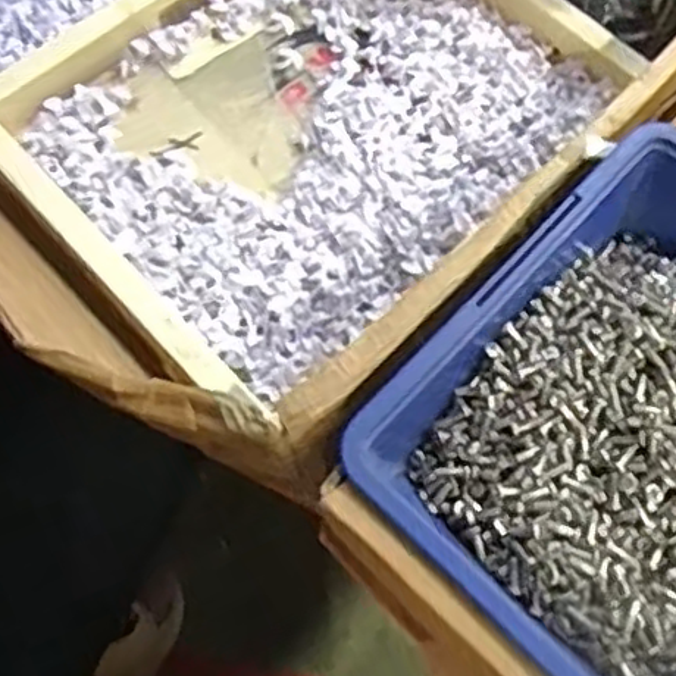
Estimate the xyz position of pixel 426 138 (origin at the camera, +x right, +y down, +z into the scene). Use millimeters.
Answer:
(32, -72, 317)

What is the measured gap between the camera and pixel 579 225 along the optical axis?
25.7cm

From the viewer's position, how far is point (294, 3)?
34.7 centimetres

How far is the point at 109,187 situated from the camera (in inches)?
12.36

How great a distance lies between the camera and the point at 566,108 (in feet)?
1.062

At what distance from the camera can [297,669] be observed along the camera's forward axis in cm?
98.9

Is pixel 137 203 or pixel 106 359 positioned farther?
pixel 137 203

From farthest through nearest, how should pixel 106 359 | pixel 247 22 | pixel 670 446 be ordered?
1. pixel 247 22
2. pixel 106 359
3. pixel 670 446

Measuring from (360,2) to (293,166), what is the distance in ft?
0.261

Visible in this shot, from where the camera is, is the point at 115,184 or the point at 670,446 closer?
the point at 670,446

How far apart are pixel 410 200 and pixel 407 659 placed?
0.754 metres

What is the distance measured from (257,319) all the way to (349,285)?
32 mm

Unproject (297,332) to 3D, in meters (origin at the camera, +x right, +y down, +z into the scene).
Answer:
(-0.013, -0.003, 0.296)

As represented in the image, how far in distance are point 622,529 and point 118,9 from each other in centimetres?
24.5

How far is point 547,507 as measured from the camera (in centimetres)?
24.1

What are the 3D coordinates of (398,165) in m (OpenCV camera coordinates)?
(0.021, -0.061, 0.310)

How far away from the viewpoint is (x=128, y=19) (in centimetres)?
32.8

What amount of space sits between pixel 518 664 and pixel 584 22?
0.222 m

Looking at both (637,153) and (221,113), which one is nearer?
(637,153)

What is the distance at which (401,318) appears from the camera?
0.252 m

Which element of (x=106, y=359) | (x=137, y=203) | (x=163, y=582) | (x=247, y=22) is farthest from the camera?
(x=163, y=582)

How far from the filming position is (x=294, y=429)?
249mm

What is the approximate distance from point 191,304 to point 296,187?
5.5 cm
